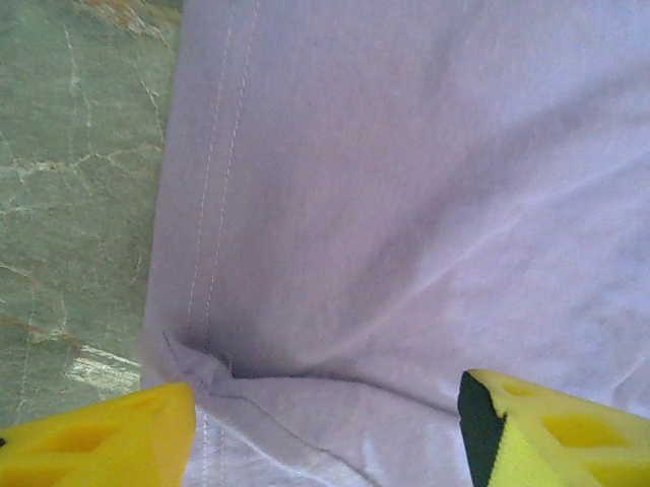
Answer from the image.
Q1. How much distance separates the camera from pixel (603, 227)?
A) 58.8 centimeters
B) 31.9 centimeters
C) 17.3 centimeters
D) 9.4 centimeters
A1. C) 17.3 centimeters

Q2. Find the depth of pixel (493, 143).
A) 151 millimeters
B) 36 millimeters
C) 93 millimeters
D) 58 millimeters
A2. A) 151 millimeters

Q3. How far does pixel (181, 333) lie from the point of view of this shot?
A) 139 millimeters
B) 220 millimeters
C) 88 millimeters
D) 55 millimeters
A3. A) 139 millimeters

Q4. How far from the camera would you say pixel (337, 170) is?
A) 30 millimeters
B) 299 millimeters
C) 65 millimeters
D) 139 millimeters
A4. D) 139 millimeters

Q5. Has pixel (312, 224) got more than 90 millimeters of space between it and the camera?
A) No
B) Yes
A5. B) Yes

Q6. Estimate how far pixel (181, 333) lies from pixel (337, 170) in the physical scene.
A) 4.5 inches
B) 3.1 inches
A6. B) 3.1 inches

